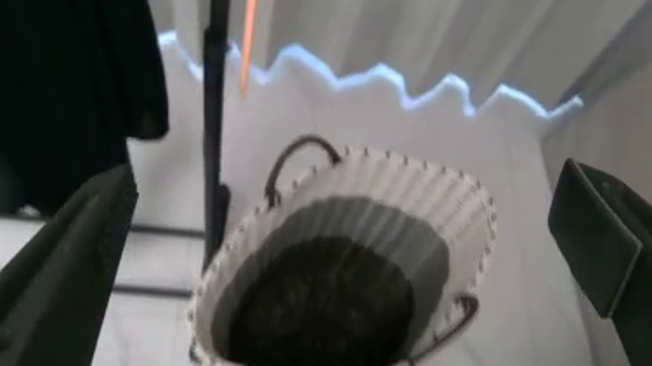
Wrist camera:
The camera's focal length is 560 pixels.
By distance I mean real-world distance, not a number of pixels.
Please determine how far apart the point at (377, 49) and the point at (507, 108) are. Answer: The real-world distance between the point at (377, 49) and the point at (507, 108) is approximately 0.420 m.
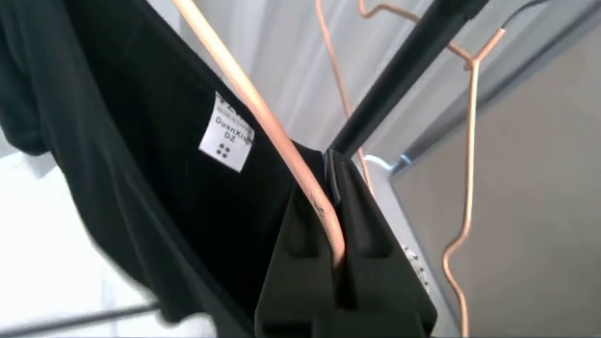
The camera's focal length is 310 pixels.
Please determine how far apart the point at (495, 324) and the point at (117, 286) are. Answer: The real-world distance between the point at (495, 324) and the point at (117, 286) is approximately 1.268 m.
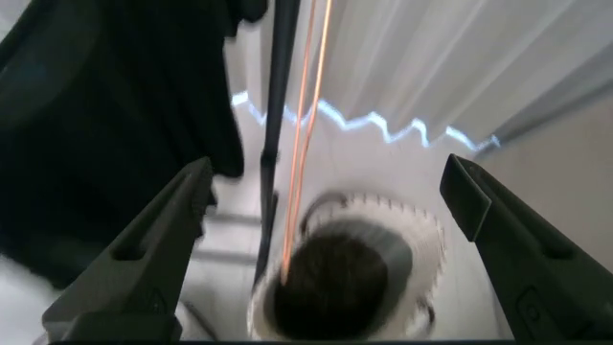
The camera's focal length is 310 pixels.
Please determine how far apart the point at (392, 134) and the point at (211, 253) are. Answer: The real-world distance between the point at (392, 134) and the point at (211, 253) is approximately 0.884 m.
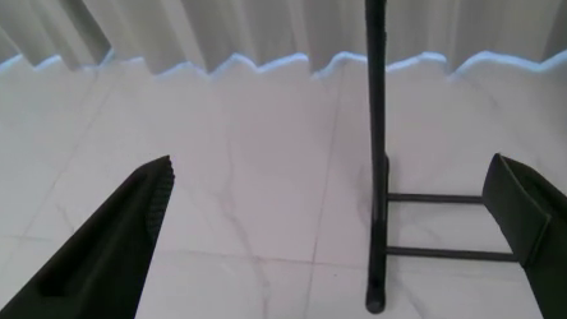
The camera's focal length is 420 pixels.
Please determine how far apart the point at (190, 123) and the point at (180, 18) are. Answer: The real-world distance between the point at (190, 123) and the point at (180, 18) is approximately 0.316 m.
